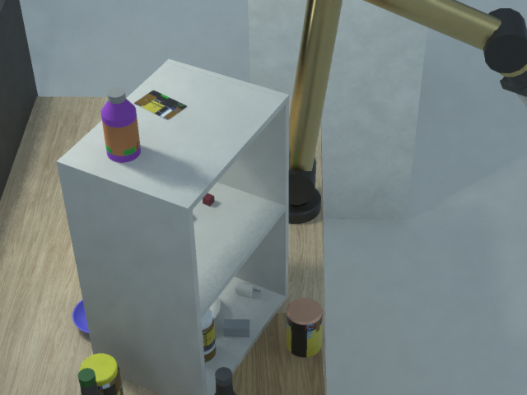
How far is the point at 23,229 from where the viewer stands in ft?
7.88

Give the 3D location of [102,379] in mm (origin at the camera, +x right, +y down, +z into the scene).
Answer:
(-302, 343, 1883)

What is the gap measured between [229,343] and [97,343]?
27.5 centimetres

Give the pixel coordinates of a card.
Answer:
(160, 104)

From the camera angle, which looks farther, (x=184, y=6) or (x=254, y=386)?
(x=184, y=6)

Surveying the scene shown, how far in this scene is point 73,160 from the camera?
1.73 metres

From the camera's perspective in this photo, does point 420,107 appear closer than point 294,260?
No

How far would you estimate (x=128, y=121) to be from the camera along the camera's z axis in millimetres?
1671

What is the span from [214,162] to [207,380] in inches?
21.01

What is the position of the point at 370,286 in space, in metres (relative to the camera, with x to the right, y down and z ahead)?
(0.348, 0.292, 3.273)

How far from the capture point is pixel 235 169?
2.04 meters

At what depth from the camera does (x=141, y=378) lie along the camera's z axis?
202.2cm

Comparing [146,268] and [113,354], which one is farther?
[113,354]

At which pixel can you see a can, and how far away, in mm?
(304,327), 2023 mm

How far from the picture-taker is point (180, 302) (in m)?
1.80

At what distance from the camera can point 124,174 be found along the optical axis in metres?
1.70

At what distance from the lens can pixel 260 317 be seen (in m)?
2.16

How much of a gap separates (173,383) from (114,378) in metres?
0.13

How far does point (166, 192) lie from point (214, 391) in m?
0.53
